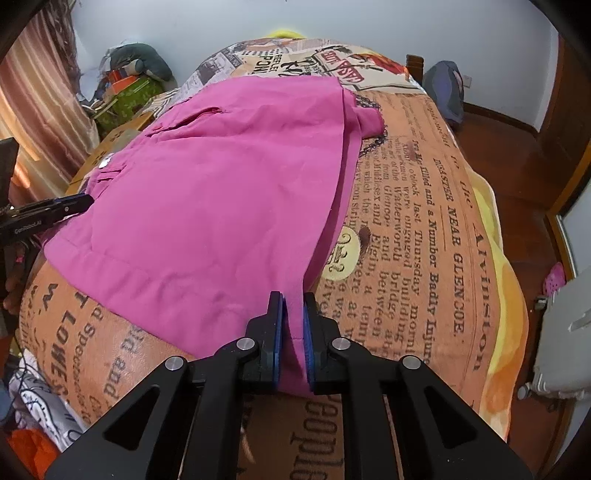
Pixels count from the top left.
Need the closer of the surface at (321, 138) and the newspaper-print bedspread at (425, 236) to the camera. the newspaper-print bedspread at (425, 236)
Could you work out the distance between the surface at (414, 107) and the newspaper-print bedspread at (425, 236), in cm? 24.3 cm
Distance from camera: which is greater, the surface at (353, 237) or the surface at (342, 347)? the surface at (353, 237)
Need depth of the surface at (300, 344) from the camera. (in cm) 9.8 cm
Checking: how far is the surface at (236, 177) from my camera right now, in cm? 16.9 cm
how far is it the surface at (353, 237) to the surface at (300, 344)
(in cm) 8.5 cm
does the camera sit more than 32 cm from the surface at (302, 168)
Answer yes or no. no
